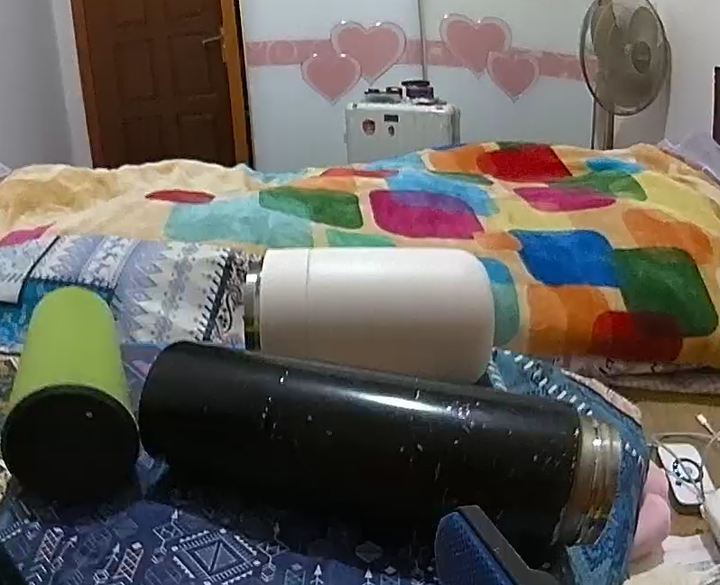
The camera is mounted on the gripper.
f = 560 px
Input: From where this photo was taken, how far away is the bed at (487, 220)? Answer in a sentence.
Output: The camera sees the bed at (487, 220) at a depth of 32.7 in.
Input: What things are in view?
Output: A black flask, a white bottle, a green and black container, patterned cloths, a bed with a colourful blanket, a fan, a door, a white case and a wall or cupboard with pink hearts.
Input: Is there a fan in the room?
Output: Yes, there is.
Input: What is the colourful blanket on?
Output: It's on the bed.
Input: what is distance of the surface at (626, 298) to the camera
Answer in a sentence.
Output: The surface at (626, 298) lies at roughly 26.9 in from the camera.
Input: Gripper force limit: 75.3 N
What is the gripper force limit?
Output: 75.3 N
